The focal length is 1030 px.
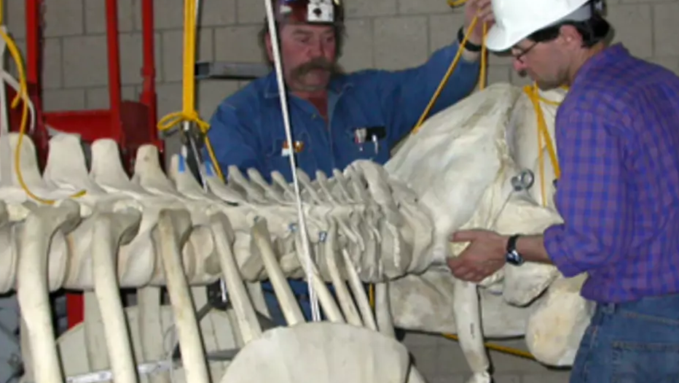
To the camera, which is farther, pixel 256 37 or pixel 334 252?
pixel 256 37

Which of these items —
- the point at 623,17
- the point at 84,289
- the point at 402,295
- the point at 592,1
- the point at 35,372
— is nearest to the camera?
the point at 35,372

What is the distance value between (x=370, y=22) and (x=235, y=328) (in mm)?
2688

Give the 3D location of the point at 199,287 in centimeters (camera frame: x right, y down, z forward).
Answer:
(-40, 27, 297)

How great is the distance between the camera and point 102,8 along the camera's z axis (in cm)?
539

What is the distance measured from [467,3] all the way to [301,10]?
0.78 meters

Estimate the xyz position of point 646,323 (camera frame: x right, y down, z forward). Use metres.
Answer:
(0.81, 0.35, 2.64)

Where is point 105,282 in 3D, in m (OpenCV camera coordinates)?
(-0.46, 0.18, 2.06)

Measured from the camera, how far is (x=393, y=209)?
3.16 metres

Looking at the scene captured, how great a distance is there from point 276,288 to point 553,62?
1074 millimetres

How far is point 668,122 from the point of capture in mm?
2671

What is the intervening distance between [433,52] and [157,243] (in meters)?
2.98

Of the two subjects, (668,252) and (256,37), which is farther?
(256,37)

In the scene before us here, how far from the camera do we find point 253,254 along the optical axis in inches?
105

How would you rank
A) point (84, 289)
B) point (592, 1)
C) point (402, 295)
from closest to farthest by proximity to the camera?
1. point (84, 289)
2. point (592, 1)
3. point (402, 295)

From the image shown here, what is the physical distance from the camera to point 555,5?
9.28 ft

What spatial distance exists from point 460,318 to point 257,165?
1.15m

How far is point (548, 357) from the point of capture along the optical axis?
3.22m

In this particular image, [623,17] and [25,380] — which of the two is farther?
[623,17]

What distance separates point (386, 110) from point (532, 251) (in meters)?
1.60

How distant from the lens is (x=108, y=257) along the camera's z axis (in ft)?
6.89

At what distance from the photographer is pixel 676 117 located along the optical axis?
273 cm

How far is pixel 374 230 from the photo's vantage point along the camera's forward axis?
2993 mm
